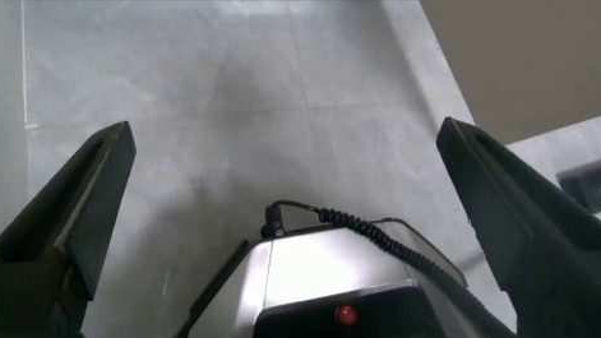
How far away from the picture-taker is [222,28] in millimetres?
883

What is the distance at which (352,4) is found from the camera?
1013 millimetres

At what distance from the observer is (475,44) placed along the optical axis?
84.4cm

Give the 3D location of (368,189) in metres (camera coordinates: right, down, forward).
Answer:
(0.144, 0.044, 0.924)

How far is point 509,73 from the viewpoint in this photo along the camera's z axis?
2.614 feet

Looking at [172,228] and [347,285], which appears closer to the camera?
[347,285]

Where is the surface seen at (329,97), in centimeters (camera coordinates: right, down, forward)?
(6.4, -16.0, 94.0)

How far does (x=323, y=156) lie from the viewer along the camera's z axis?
0.905m

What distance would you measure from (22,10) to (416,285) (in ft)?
2.784

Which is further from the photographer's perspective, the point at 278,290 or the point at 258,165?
the point at 258,165

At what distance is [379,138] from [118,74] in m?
0.576

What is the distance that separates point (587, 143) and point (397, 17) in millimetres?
604

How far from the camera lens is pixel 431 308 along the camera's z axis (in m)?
0.626

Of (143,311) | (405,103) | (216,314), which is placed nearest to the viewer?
(216,314)

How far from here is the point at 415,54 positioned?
1043 mm

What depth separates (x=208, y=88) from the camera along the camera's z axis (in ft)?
2.788

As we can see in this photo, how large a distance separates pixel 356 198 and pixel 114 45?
0.593m

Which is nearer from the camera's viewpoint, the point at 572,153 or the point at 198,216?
the point at 198,216

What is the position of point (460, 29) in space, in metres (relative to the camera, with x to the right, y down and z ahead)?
(0.320, -0.282, 0.864)

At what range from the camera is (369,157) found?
941mm

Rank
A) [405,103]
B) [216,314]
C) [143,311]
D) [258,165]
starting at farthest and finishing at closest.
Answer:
1. [405,103]
2. [258,165]
3. [143,311]
4. [216,314]

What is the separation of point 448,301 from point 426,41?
2.207ft

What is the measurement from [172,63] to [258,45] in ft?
0.633
